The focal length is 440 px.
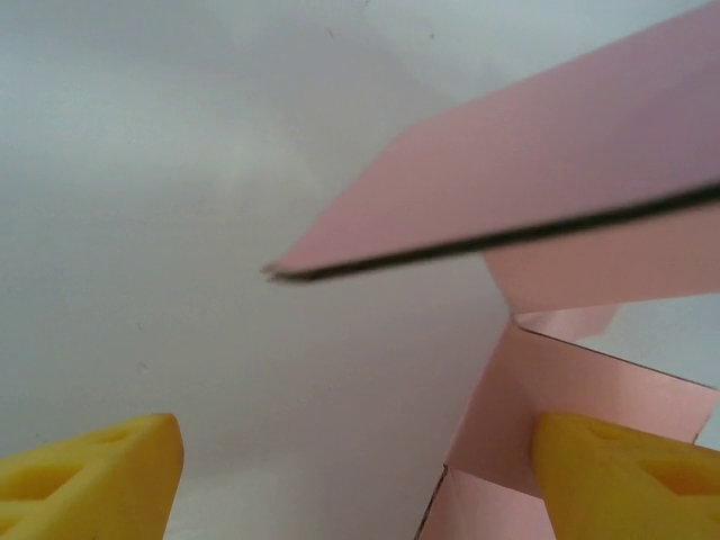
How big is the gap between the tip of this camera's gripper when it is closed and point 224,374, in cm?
6.2

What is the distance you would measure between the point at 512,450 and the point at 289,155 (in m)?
0.126

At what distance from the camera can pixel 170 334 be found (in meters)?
0.133

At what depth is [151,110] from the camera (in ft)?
0.482

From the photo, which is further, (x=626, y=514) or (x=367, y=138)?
(x=367, y=138)

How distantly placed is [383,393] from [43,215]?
0.123 meters

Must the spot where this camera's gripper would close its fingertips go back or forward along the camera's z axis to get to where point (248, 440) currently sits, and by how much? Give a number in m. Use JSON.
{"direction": "forward", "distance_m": 0.043}

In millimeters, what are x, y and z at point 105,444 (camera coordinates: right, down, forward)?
(-43, 30, 76)

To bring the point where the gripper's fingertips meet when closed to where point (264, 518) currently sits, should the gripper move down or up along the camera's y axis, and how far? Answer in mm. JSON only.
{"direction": "down", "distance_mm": 41}

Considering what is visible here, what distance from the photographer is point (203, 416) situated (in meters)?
0.131

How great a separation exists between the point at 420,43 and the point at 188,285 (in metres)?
0.173

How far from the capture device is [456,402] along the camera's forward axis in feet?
0.590

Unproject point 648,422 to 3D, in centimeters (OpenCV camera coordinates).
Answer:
(6.2, 3.2, 9.2)

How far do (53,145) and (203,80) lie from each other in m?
0.055

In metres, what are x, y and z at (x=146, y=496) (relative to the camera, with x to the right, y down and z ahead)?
(-0.038, 0.041, 0.079)

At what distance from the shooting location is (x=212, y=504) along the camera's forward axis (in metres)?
0.127

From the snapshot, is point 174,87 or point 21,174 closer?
point 21,174

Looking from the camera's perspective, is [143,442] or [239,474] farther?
[239,474]

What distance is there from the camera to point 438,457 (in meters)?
0.169

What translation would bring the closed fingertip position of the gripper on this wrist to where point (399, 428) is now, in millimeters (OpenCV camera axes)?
(15, 24, 71)

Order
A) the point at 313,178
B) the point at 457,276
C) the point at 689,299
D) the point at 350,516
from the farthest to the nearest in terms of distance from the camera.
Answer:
the point at 689,299
the point at 457,276
the point at 313,178
the point at 350,516

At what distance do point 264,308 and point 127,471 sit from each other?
0.080 meters

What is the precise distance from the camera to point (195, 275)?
0.141 meters

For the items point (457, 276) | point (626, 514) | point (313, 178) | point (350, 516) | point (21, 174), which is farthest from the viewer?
point (457, 276)

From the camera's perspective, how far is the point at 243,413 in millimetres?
137

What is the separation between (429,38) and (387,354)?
16.9cm

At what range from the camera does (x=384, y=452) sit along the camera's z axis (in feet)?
0.519
